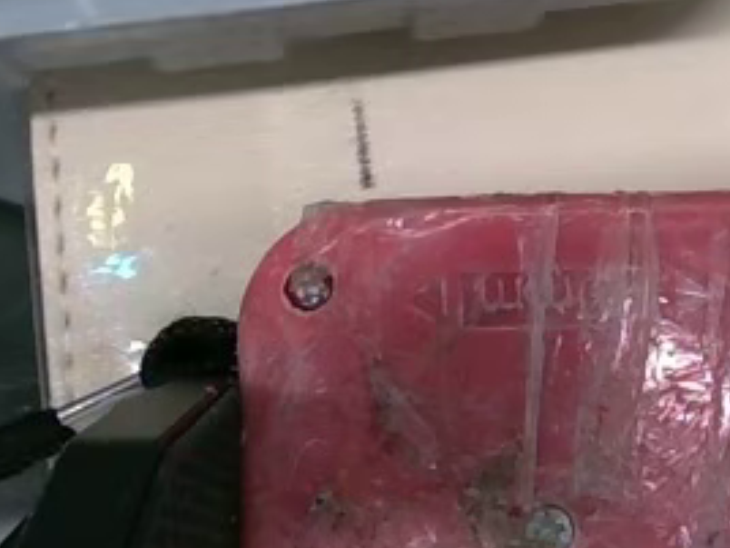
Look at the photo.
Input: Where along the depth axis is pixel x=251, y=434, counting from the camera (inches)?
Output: 3.7 in, roughly.
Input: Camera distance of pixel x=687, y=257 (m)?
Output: I'd say 0.090 m.
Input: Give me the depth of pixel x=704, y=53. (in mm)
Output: About 108 mm.
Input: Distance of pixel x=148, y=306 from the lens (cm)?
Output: I'd say 10.6 cm.
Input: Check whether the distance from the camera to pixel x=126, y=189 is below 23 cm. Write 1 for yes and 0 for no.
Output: 1
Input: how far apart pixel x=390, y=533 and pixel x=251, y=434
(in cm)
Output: Roughly 1.5 cm in a straight line.
